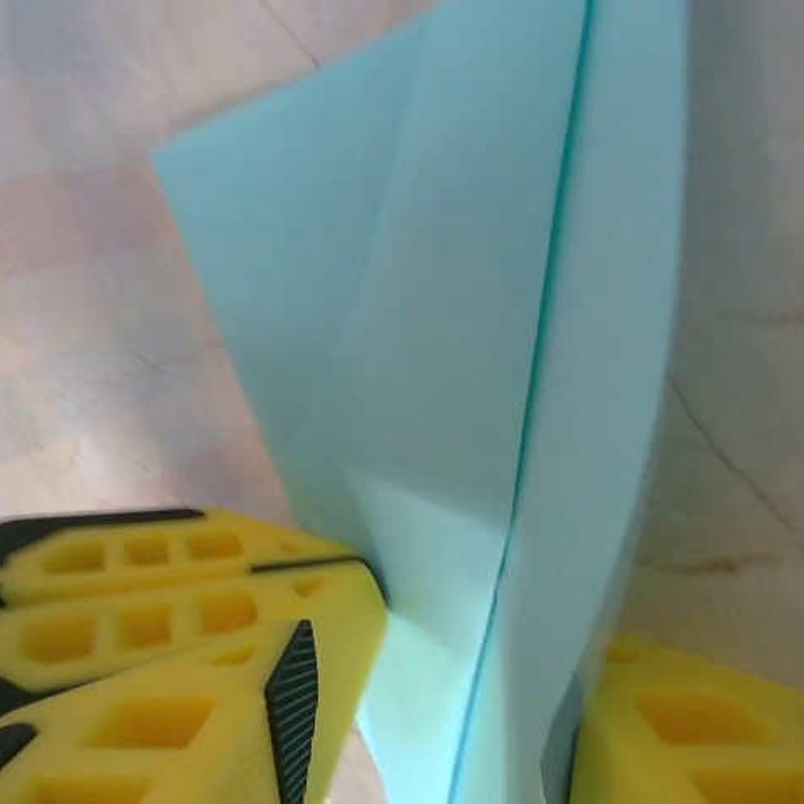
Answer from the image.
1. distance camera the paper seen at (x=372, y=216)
9.2 centimeters
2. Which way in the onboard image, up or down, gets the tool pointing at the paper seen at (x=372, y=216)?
up
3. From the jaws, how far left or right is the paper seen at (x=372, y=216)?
left 0.7 centimeters
